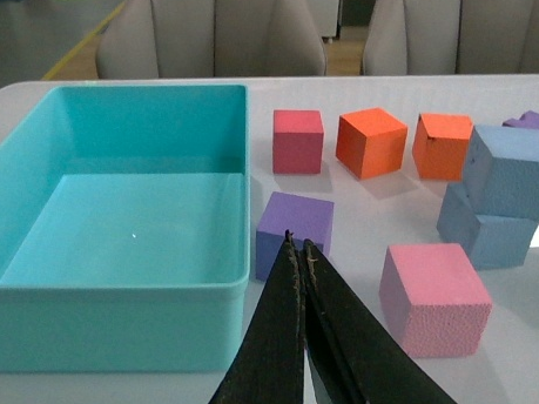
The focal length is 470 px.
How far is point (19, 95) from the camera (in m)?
0.79
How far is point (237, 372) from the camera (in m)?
0.06
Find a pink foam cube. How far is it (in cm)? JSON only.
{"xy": [435, 297], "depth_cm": 33.1}
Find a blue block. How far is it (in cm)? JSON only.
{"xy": [513, 165], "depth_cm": 38.3}
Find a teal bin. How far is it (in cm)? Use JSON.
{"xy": [91, 250], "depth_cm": 46.1}
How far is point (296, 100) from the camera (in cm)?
76.8
